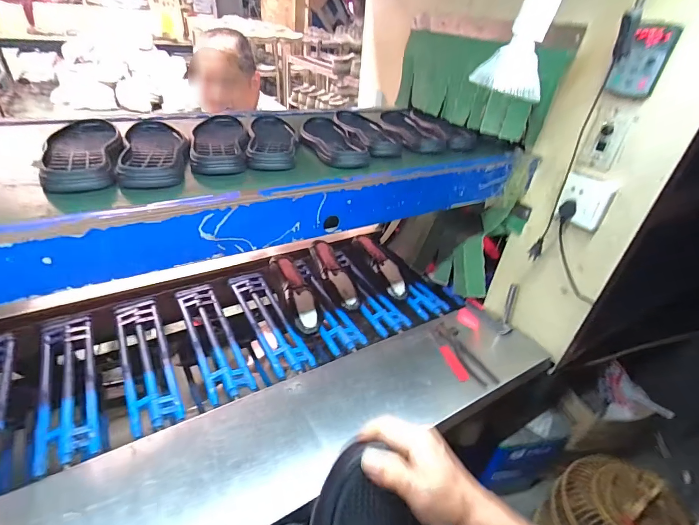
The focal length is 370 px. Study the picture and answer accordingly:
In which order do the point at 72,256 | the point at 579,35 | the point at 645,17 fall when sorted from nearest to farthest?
the point at 72,256, the point at 645,17, the point at 579,35

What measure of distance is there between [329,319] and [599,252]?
0.646 m

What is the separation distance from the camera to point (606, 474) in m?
1.051

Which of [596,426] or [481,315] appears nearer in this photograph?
[481,315]

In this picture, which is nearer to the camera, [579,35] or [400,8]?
[579,35]

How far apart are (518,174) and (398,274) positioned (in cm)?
45.5

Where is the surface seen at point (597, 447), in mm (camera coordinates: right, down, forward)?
(874, 653, 1254)

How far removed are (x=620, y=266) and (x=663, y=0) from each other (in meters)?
0.459

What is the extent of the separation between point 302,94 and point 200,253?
233.3cm

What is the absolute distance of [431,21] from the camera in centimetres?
99.3

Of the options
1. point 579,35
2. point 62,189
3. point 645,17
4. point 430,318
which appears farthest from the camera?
point 430,318

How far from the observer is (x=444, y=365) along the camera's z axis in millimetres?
822

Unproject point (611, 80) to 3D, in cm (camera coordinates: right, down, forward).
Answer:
(46.4, -32.2, 65.1)

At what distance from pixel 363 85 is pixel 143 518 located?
1318mm

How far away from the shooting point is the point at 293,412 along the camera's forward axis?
698 millimetres

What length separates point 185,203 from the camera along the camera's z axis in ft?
1.526

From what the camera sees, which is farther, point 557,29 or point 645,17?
point 557,29

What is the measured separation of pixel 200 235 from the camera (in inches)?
18.74

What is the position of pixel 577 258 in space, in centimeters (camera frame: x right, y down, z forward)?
(49.1, -0.8, 78.0)

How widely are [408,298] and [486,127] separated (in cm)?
49.9

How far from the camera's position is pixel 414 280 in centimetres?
114.2

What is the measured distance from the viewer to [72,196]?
0.505 m

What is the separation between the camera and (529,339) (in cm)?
95.3
